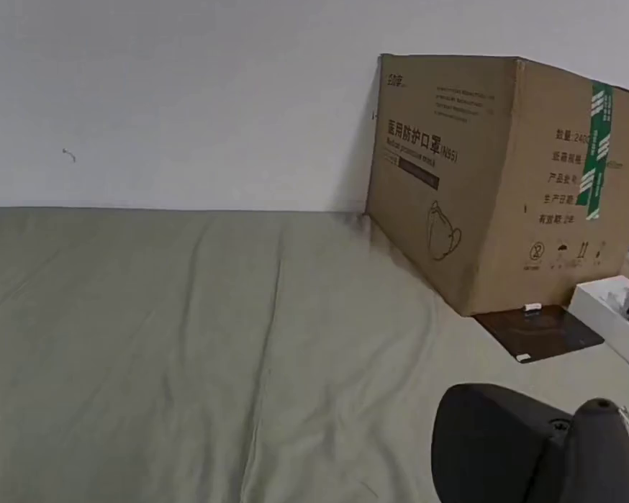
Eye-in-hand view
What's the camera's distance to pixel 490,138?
Approx. 721 mm.
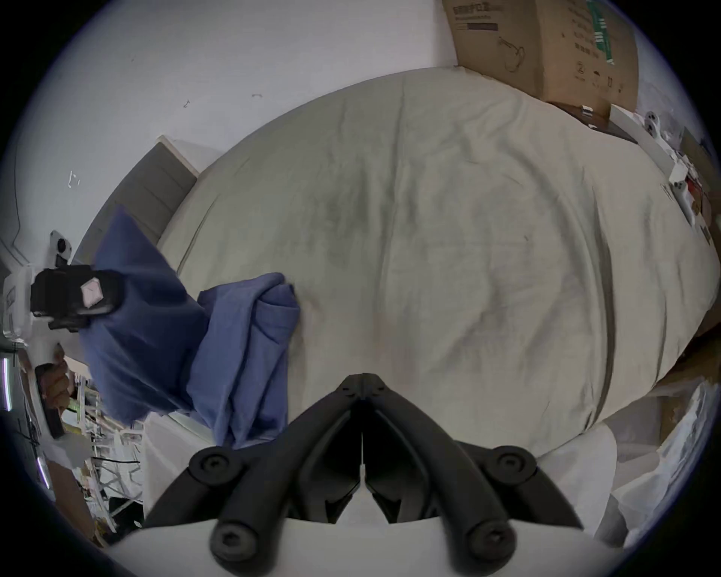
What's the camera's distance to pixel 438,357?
Approx. 145 mm.
